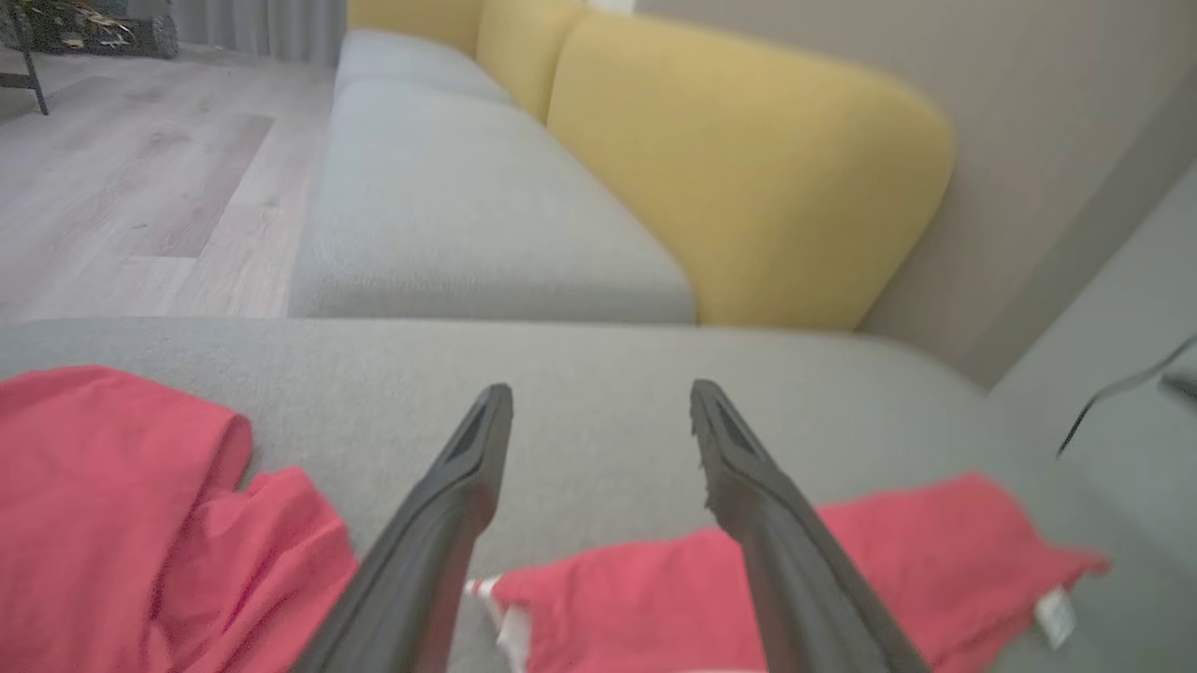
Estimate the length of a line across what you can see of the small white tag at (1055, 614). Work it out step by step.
Physical span ≈ 3.2 cm
Endpoints: (1045, 595), (1067, 637)
Apparent span = √((1067 − 1045)² + (637 − 595)²) = 47 px
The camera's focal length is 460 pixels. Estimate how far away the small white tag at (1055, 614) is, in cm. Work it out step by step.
Depth = focal length × physical span / apparent span = 460 × 3.2 / 47 = 31.3 cm
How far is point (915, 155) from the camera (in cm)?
62.2
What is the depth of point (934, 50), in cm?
73.3
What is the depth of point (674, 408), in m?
0.383
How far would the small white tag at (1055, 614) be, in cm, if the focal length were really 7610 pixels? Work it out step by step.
Depth = focal length × physical span / apparent span = 7610 × 3.2 / 47 = 518.1 cm
